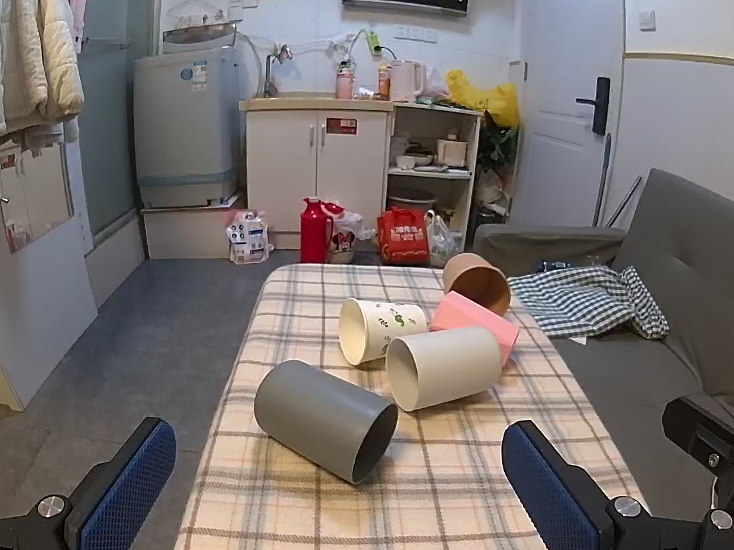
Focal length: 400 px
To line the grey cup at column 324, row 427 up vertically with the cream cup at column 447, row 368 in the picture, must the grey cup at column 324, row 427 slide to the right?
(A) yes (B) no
(A)
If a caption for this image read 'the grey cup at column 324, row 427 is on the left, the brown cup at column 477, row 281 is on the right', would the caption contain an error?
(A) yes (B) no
(B)
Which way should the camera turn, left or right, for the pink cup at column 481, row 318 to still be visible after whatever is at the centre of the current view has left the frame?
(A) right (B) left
(A)
